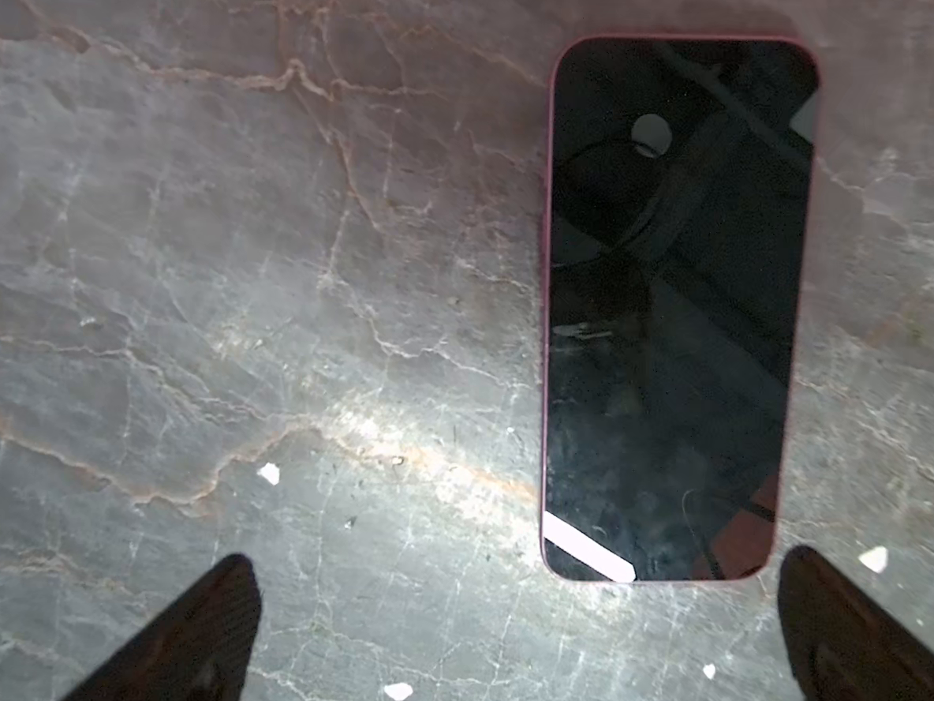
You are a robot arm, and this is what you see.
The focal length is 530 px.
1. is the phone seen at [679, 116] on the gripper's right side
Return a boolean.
true
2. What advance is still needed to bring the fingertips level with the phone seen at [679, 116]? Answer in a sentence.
Along the tool axis, the phone seen at [679, 116] sits beyond the tool tip by 0.078 m.
